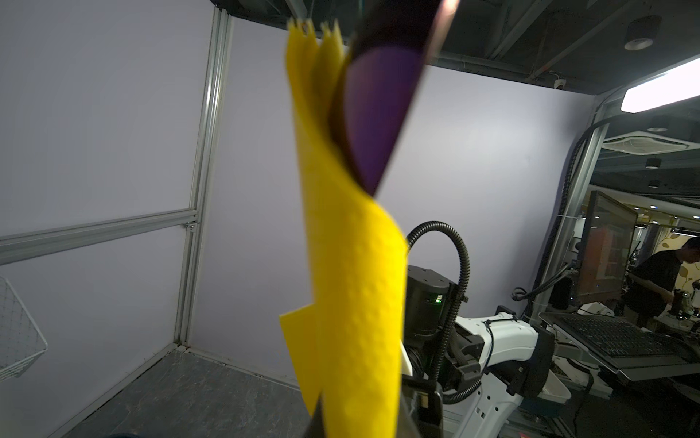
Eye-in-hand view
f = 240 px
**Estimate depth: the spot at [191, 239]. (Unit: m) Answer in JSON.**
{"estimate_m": 0.766}

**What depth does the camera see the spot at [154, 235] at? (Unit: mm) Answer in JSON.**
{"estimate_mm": 649}

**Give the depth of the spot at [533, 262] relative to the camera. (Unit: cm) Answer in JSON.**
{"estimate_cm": 68.9}

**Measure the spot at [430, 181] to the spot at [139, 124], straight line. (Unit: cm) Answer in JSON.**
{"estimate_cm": 71.8}

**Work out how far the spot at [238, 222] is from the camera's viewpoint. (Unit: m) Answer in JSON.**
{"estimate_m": 0.765}

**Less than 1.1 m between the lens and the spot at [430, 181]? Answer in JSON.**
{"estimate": true}

